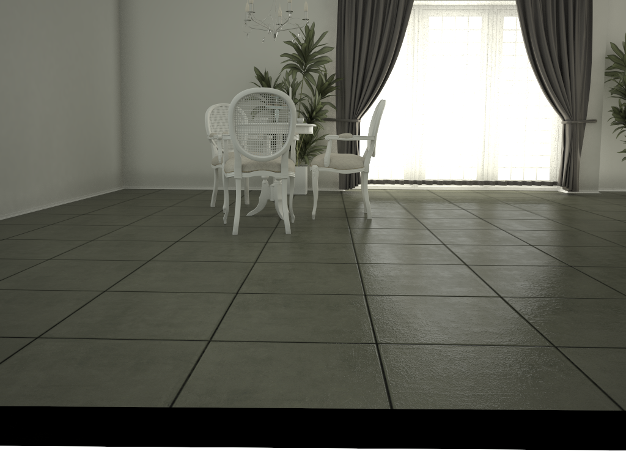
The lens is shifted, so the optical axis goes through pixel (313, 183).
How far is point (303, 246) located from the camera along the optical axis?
3535 mm

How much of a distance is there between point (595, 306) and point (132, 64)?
6.47 m

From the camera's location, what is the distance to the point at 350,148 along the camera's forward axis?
6972 millimetres

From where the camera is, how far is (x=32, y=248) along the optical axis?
3.44 metres

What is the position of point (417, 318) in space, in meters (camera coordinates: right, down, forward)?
(0.42, 0.53, 2.15)

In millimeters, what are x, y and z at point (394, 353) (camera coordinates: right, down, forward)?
(270, 564, 1798)

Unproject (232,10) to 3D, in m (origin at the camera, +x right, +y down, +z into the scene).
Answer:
(-1.06, -2.29, 7.13)

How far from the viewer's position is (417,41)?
7.02 m

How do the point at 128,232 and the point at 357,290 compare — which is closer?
the point at 357,290

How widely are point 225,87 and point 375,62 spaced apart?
78.8 inches

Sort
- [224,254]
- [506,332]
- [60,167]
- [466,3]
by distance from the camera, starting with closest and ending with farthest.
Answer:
[506,332], [224,254], [60,167], [466,3]

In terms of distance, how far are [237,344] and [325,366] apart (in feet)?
1.15

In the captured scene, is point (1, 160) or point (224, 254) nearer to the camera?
point (224, 254)

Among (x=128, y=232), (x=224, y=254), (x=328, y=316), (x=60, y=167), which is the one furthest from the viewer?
(x=60, y=167)

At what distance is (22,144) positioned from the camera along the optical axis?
16.2ft

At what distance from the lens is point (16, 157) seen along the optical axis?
4848 millimetres

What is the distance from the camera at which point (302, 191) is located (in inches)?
264

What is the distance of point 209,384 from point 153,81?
627cm

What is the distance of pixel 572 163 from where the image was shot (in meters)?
6.83

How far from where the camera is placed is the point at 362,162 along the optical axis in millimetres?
4739

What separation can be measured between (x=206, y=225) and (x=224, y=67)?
3.42m

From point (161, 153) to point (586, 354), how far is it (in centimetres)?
634

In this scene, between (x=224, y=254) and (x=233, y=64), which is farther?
(x=233, y=64)
